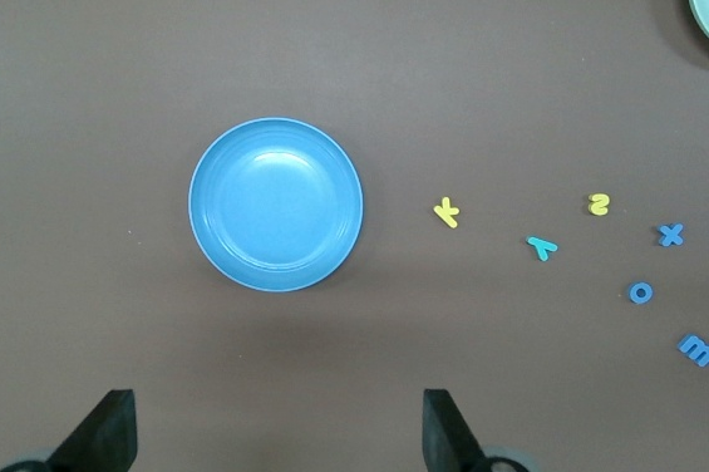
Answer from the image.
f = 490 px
[request] How far is the blue plate located at column 275, row 186 from me, looking through this camera in centimetres? Answer in a sentence.
[reply] The camera sees the blue plate located at column 275, row 186 at a depth of 56.4 cm.
[request] Tell me if the blue plate located at column 275, row 186 would slide into a 50 cm opening without touching the sides. (Y/N)
[reply] Y
